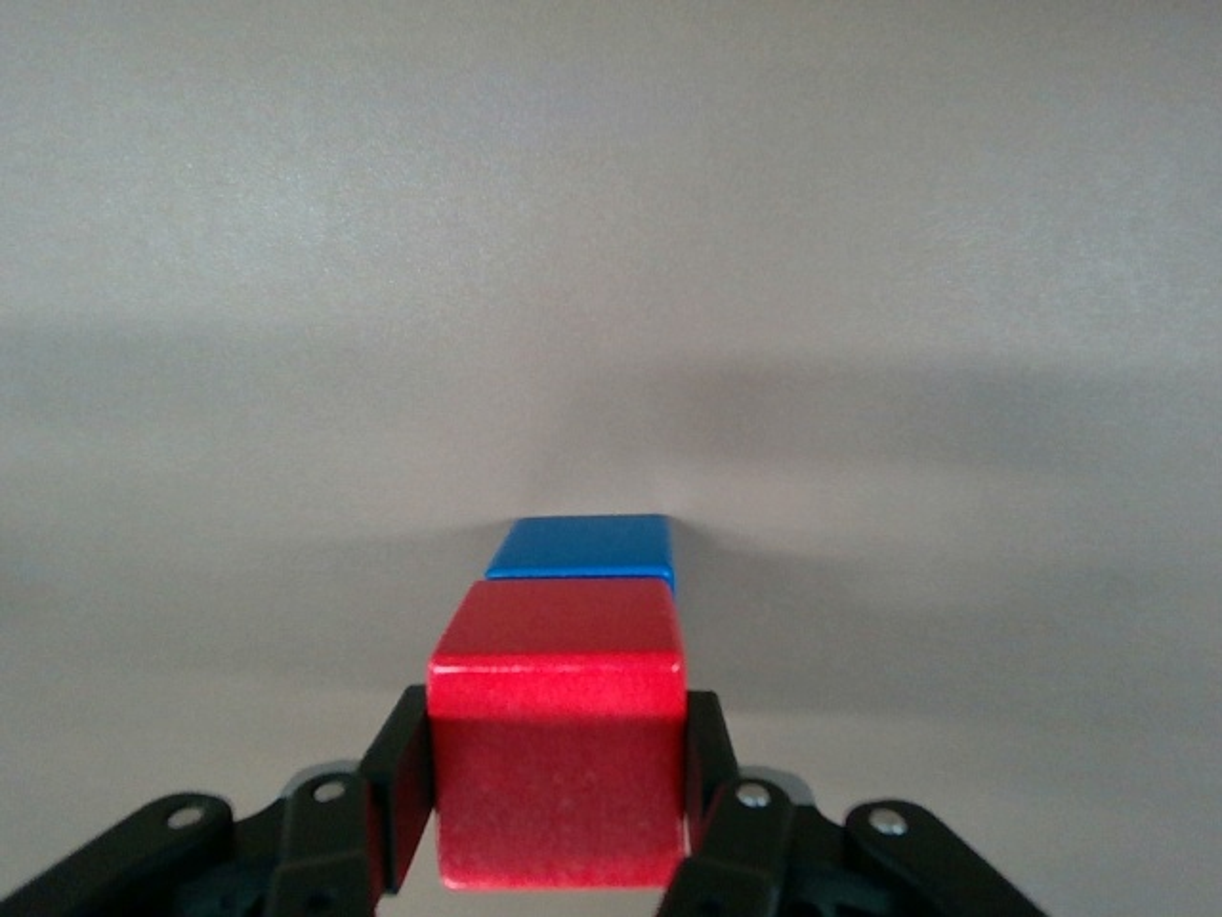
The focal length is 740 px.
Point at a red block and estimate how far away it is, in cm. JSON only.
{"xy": [558, 747], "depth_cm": 14.0}
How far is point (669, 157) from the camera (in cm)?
21.1
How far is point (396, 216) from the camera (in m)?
0.217
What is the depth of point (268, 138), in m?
0.215
